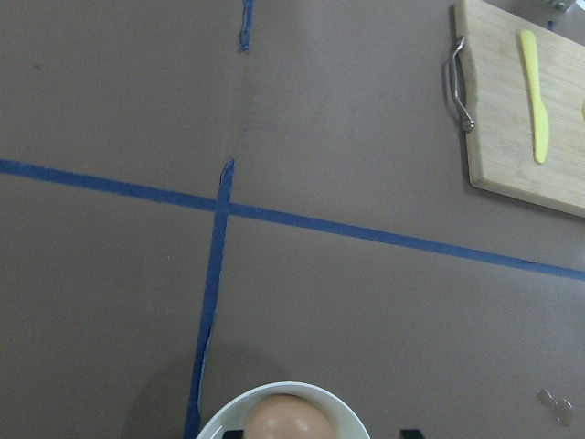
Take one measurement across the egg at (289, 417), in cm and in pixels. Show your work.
Real span ≈ 4.9 cm
Edges: (248, 417), (326, 417)
Span in the image = 326 - 248 = 78 px
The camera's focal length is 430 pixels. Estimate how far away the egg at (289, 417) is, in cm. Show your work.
Depth = focal length × real span / span in the image = 430 × 4.9 / 78 = 27.0 cm
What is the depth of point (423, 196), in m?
0.393
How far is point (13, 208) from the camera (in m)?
0.270
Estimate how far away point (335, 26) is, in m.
0.416
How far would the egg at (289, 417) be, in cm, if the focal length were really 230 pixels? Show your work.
Depth = focal length × real span / span in the image = 230 × 4.9 / 78 = 14.4 cm
